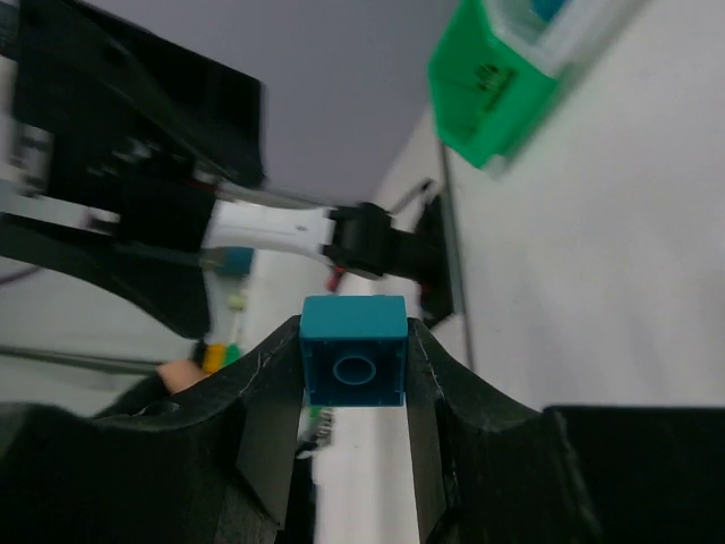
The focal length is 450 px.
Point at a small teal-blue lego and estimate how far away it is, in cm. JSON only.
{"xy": [354, 337], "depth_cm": 12.8}
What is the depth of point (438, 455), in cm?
6.6
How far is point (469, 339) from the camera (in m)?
0.500
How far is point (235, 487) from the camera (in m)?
0.071
